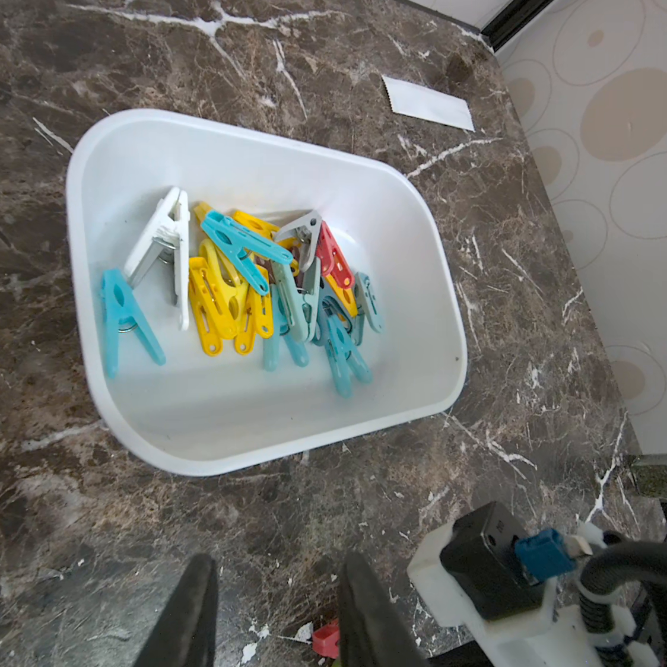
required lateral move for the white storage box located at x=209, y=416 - Left.
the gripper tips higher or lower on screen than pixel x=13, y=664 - Higher.
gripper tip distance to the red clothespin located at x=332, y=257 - 21.9cm.
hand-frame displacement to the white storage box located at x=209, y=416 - Left: 4.0cm / down: 5.1cm / forward: 13.3cm.
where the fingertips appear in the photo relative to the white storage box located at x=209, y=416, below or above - Below.
